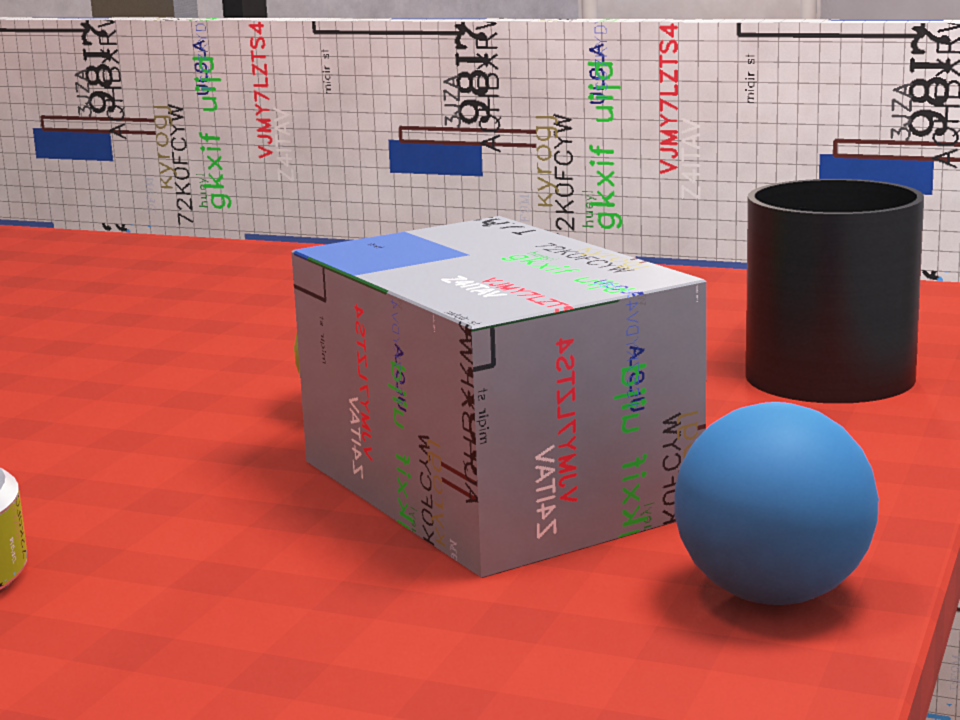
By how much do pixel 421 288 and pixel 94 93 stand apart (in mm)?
859

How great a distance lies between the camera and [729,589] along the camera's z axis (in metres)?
0.537

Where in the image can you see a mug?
(833, 289)

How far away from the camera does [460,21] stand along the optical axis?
123.7 cm

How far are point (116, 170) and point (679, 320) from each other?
896 mm

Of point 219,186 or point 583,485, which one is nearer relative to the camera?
point 583,485

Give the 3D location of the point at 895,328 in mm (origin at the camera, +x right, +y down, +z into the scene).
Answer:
(186, -14, 737)

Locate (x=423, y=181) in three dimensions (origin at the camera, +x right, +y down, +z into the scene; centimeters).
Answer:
(-4.4, -14.0, 128.7)

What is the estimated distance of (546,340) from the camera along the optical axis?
0.566 metres

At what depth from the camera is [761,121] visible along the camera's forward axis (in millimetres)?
1173

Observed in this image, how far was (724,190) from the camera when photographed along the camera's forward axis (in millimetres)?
1198

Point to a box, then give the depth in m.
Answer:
[500, 385], 0.560 m

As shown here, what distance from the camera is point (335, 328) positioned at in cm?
64.2

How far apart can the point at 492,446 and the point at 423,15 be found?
3.760m

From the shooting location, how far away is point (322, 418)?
669 millimetres

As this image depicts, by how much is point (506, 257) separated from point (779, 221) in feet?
0.503

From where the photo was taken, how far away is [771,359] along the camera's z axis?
751 mm

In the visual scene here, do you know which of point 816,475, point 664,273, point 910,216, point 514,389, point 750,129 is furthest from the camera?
point 750,129

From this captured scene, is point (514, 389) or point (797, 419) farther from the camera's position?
point (514, 389)
